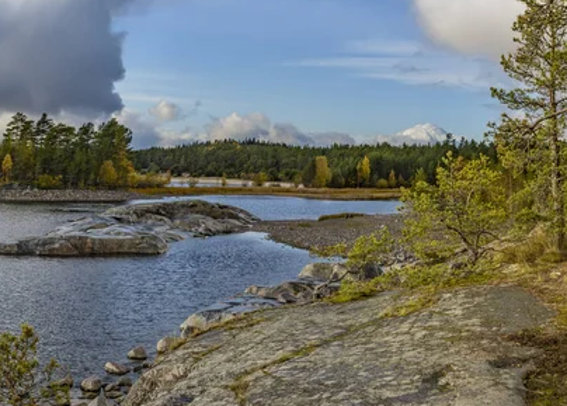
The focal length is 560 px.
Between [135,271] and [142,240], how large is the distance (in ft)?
38.2

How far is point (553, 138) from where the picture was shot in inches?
875

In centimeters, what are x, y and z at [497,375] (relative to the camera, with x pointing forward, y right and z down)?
(1036, 385, 312)

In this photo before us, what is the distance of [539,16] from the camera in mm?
13997

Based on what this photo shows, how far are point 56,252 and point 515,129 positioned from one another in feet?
159

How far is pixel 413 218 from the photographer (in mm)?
21147

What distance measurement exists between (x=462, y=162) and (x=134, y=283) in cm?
2731

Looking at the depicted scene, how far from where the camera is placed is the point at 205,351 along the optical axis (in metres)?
16.2

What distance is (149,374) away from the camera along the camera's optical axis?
51.4ft

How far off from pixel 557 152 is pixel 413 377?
15088 millimetres

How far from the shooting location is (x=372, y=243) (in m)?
20.7

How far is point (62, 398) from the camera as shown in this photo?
14.1m

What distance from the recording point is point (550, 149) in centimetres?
2218

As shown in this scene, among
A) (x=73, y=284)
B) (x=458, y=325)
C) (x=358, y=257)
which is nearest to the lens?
(x=458, y=325)

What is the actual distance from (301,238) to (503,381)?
60467mm

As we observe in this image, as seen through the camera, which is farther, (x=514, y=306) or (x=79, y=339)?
(x=79, y=339)

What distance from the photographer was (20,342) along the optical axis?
1382 cm

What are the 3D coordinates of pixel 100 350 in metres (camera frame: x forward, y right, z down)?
(25.08, -8.29, 6.66)

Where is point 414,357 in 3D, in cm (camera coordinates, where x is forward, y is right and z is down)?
(1182, 271, 320)

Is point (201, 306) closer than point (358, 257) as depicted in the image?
No

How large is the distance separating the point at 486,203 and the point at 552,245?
113 inches

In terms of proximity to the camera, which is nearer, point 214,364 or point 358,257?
point 214,364

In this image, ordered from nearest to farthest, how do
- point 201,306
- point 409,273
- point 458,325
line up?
point 458,325 < point 409,273 < point 201,306
